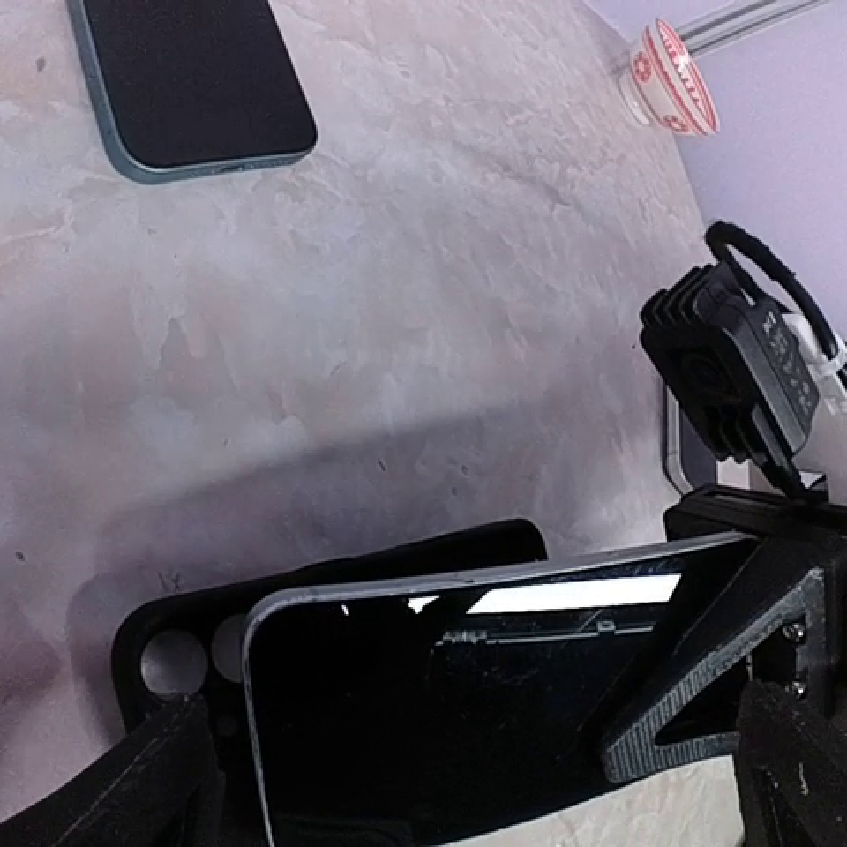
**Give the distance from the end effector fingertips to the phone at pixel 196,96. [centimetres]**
17.1 centimeters

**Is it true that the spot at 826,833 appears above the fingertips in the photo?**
no

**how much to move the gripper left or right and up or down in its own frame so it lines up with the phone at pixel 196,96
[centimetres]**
left: 7.7 centimeters, up: 10.5 centimeters

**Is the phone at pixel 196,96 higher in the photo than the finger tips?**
yes

